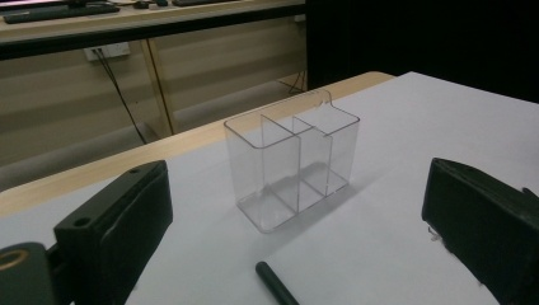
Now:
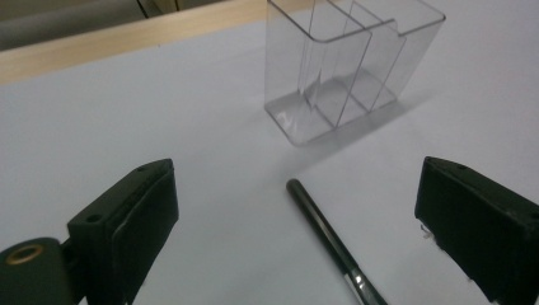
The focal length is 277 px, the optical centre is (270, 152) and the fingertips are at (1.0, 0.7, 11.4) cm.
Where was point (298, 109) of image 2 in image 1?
[262, 202]
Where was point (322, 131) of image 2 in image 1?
[286, 218]
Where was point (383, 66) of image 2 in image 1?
[322, 159]
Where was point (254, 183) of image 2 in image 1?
[228, 270]
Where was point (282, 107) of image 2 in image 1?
[250, 202]
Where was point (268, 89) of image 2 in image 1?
[238, 189]
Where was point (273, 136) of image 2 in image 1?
[245, 227]
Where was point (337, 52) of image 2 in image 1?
[276, 154]
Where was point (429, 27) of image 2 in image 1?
[348, 127]
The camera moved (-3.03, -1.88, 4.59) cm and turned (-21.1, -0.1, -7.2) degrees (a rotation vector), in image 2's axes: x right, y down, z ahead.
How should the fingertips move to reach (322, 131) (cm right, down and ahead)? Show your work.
In image 1: (286, 218)
Lens distortion: small
Corrected for the turn = (286, 218) rotated by (21.1, 0.1, 7.2) degrees = (284, 116)
Shift in x = 284 - 322 = -38 px
Pixels from centre = 284 - 270 = 14 px
Depth = (focal length · move right - pixels from centre · move ahead) / shift = (277 · (-3.03) - 14 · 4.59) / (-38) = (-839.31 - 64.26) / (-38) = -903.57 / (-38) = 23.8 cm
Right of the camera = (x - centre x) · depth / focal length = (322 - 270) · 23.8 / 277 = 4.5 cm
Down from the camera = (y - centre y) · depth / focal length = (131 - 152) · 23.8 / 277 = -1.8 cm
From the fingertips = (right, down, depth) - fingertips = (4.5, -1.8, 23.8) - (1.0, 0.7, 11.4) = (3.5, -2.5, 12.4) cm
Between the fingers? no
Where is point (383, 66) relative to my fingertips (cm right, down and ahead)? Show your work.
In image 1: (322, 159)
Lens distortion: small
Corrected for the turn = (322, 159) rotated by (21.1, 0.1, 7.2) degrees = (331, 61)
Shift in x = 331 - 383 = -52 px
Pixels from centre = 331 - 270 = 61 px
Depth = (focal length · move right - pixels from centre · move ahead) / shift = (277 · (-3.03) - 61 · 4.59) / (-52) = (-839.31 - 279.99) / (-52) = -1119.3 / (-52) = 21.5 cm
Right of the camera = (x - centre x) · depth / focal length = (383 - 270) · 21.5 / 277 = 8.8 cm
Down from the camera = (y - centre y) · depth / focal length = (66 - 152) · 21.5 / 277 = -6.7 cm
From the fingertips = (right, down, depth) - fingertips = (8.8, -6.7, 21.5) - (1.0, 0.7, 11.4) = (7.8, -7.4, 10.1) cm
Between the fingers? no
